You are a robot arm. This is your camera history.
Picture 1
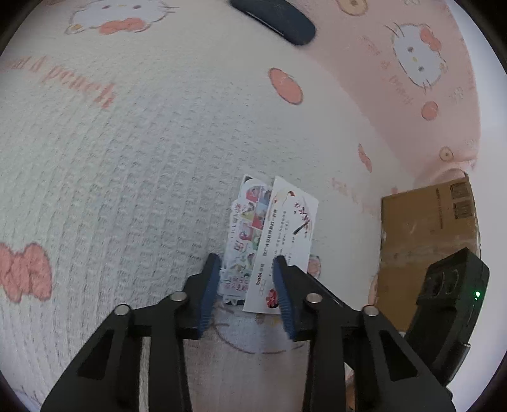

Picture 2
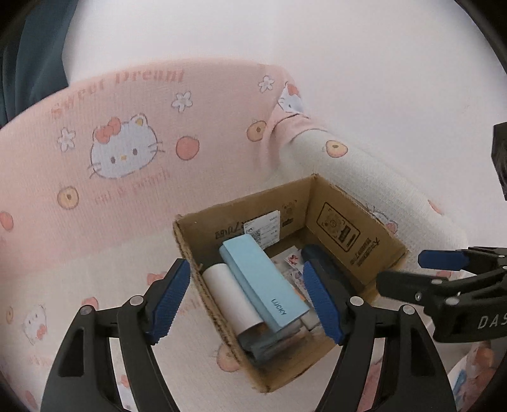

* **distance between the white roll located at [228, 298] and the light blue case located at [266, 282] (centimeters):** 5.5
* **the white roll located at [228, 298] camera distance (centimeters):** 23.2
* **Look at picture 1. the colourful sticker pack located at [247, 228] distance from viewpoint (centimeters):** 13.9
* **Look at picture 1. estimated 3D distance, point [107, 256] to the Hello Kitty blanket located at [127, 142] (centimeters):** 6.9
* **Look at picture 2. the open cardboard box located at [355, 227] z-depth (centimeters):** 33.0
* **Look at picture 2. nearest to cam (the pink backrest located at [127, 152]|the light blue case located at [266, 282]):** light blue case
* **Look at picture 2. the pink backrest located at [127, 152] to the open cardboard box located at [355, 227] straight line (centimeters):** 53.1
